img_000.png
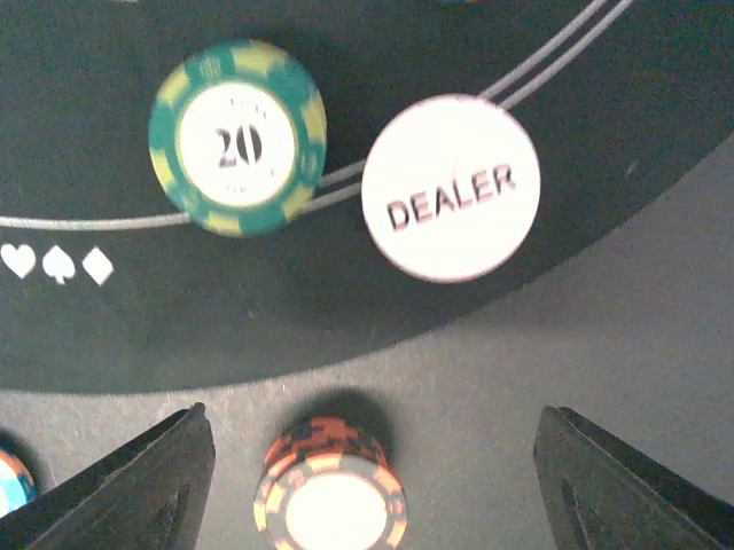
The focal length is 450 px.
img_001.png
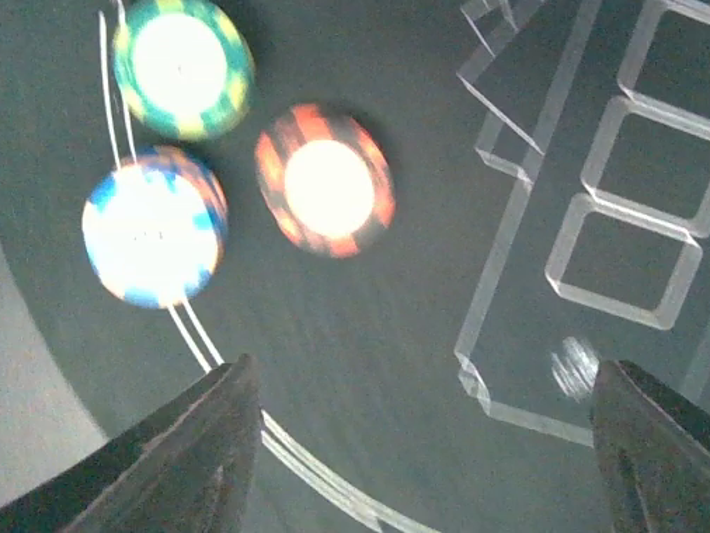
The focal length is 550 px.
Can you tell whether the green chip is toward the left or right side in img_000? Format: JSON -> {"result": "left"}
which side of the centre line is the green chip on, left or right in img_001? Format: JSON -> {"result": "left"}
